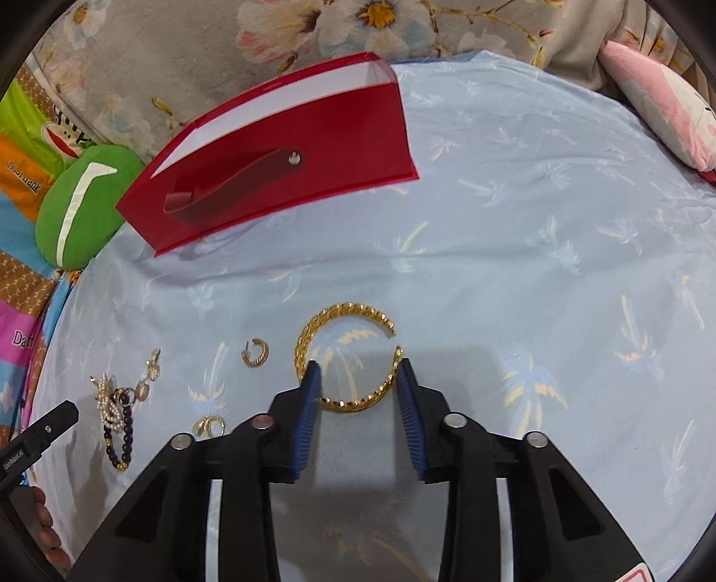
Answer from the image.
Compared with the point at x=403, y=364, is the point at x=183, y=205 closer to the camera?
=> no
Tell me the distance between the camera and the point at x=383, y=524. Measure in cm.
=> 9.2 centimeters
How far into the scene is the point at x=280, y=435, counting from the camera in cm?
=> 7.3 centimeters
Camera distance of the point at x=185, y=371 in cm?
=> 16.6 centimeters
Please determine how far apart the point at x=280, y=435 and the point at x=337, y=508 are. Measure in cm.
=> 6.3 centimeters
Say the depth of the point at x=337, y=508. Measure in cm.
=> 10.0 centimeters
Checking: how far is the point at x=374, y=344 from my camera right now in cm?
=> 14.6 centimeters
